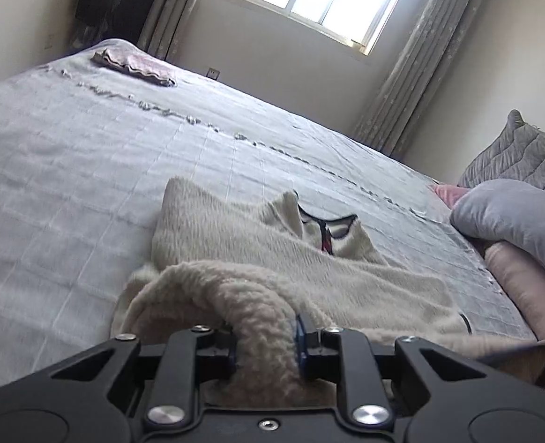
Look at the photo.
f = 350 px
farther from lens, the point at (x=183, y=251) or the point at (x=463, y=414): The point at (x=183, y=251)
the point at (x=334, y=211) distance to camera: 756 mm
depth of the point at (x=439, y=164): 2225 mm
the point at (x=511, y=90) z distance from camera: 1691 mm
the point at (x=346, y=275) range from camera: 467 mm
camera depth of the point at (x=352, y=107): 2490 mm
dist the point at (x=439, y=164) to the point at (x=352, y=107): 778 mm
